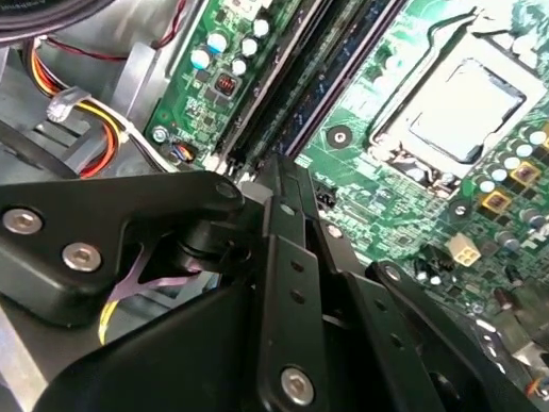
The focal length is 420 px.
The depth of the spot at pixel (351, 105) is 8 in.
The z-distance from the camera to the spot at pixel (93, 103) is 7 in.
In camera coordinates, the spot at pixel (122, 170) has a depth of 9 in.
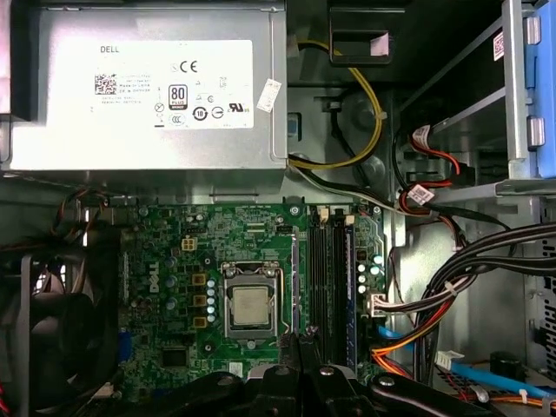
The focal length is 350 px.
The depth of the spot at pixel (53, 114) is 6 in.
The z-distance from the camera to the spot at pixel (460, 37) is 9 in.
In camera coordinates, the spot at pixel (77, 167) has a depth of 6 in.
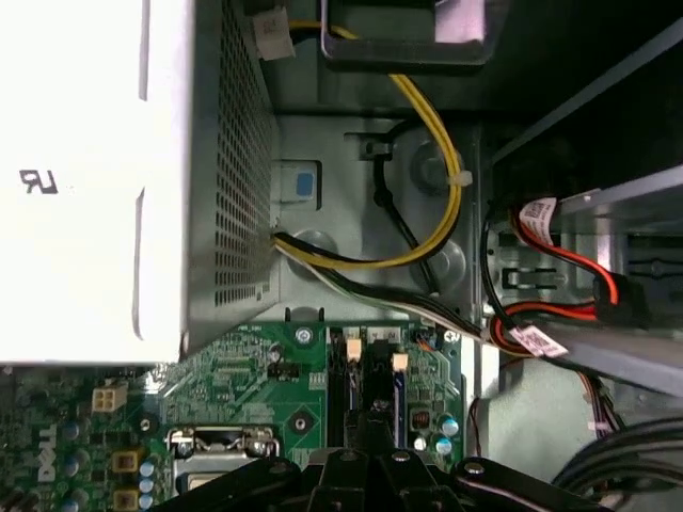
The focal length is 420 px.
The depth of the spot at pixel (657, 289) is 9 in.
The z-distance from the camera to the spot at pixel (249, 67) is 5 in.
In camera coordinates, the spot at pixel (639, 269) has a depth of 9 in.
